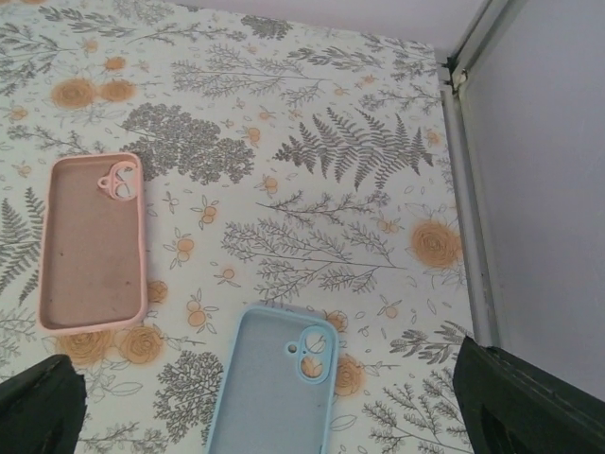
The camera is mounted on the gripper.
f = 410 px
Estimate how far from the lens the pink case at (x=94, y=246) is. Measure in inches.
~12.1 in.
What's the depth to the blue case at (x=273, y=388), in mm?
~283 mm.
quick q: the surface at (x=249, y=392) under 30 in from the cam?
Yep.
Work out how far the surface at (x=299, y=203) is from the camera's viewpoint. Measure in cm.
~35.8 cm.
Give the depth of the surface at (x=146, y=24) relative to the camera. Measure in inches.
~17.1 in.
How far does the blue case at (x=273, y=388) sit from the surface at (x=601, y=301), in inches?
~8.9 in.
